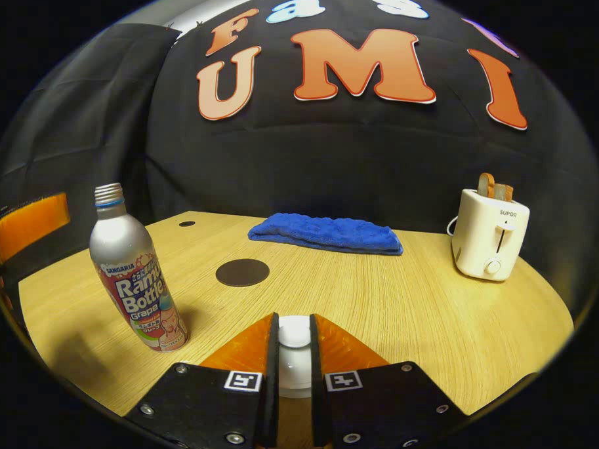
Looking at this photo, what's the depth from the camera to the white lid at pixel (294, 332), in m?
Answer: 0.124 meters
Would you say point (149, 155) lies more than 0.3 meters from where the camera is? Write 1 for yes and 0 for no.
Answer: 1
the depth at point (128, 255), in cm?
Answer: 11.9 centimeters
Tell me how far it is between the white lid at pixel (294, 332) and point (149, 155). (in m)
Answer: 1.158 meters
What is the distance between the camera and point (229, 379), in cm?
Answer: 6.3 centimeters
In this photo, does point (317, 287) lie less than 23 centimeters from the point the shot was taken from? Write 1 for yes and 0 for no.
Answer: 0
